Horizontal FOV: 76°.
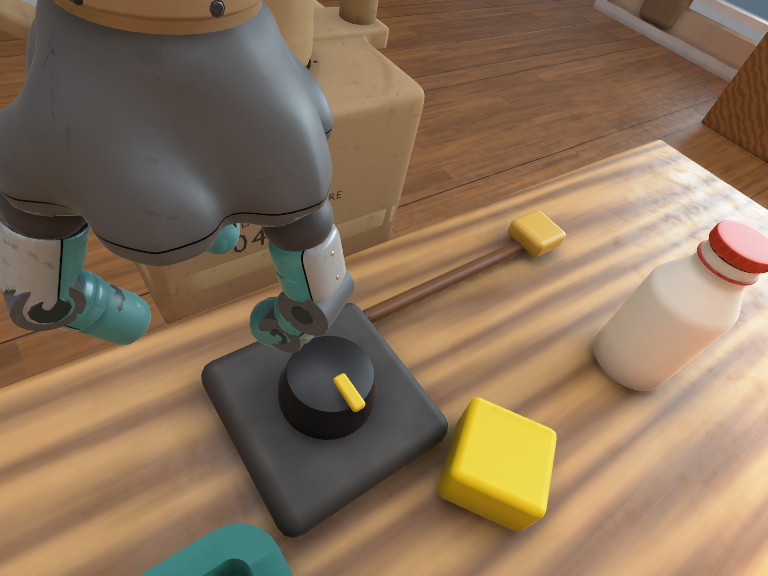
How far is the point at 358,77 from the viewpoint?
23.23 inches

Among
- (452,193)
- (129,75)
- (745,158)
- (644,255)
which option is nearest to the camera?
(129,75)

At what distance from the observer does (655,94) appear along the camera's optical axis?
3.090 metres

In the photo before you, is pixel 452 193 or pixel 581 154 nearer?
pixel 452 193

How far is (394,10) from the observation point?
127.37 inches

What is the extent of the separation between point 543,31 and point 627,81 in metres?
0.731

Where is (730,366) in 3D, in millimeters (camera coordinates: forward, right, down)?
(616, 438, 99)

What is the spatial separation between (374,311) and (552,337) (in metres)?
0.224

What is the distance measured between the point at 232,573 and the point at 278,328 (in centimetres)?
27.3

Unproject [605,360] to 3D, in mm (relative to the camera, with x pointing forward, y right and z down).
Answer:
(566, 257, 84)

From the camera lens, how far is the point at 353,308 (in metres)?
0.528

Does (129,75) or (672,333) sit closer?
(129,75)

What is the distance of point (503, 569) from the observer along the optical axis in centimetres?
41.7

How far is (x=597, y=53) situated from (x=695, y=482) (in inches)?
141.36

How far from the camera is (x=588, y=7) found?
157.51 inches

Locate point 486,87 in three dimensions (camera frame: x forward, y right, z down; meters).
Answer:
(2.741, 0.576, -1.127)

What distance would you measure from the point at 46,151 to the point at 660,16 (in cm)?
457.3

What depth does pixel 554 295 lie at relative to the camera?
644 millimetres

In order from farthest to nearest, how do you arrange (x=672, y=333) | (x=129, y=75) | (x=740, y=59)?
(x=740, y=59) → (x=672, y=333) → (x=129, y=75)

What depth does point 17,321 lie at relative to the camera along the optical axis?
167 mm

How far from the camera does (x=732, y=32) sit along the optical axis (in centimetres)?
338.7

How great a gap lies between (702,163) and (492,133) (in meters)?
1.181

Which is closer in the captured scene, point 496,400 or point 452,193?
point 496,400
